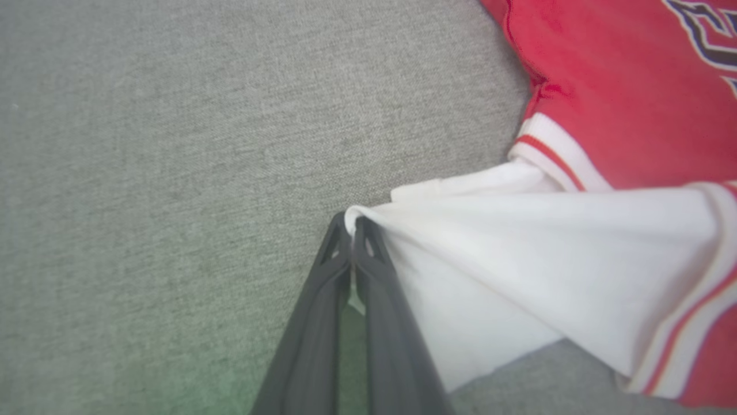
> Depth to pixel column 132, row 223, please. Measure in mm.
100 mm
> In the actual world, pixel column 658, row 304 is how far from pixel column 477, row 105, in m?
0.089 m
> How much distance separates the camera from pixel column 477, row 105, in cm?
10.9 cm
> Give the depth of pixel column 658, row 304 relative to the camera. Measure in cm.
8.3 cm
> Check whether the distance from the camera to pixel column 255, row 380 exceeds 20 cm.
no
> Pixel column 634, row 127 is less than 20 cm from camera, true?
yes
